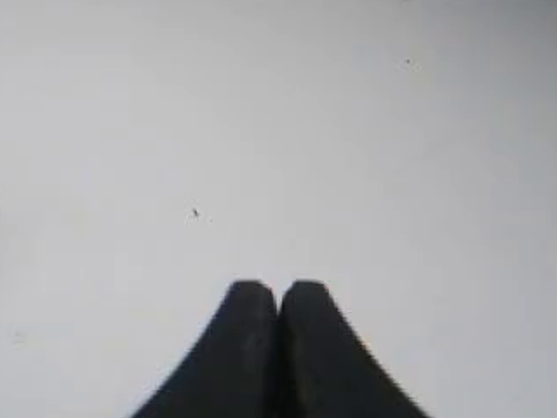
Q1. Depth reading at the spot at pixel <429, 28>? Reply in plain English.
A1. The camera is 61.0 centimetres from the spot at pixel <429, 28>.

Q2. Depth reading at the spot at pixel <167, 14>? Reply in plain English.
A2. The camera is 60.3 centimetres from the spot at pixel <167, 14>.

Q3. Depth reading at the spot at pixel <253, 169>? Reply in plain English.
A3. The camera is 45.5 centimetres from the spot at pixel <253, 169>.

